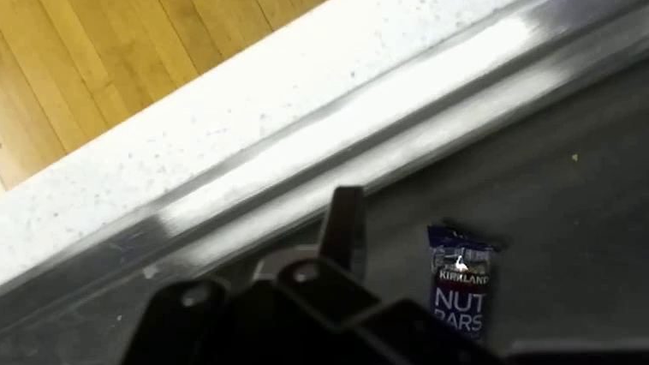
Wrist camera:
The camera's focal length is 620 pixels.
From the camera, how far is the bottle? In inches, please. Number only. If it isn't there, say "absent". absent
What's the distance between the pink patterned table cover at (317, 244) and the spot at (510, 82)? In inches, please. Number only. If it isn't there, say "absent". absent
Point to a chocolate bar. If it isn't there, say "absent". (463, 283)
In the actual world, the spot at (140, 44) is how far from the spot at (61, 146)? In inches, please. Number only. 11.8
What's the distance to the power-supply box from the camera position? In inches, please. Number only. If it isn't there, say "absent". absent
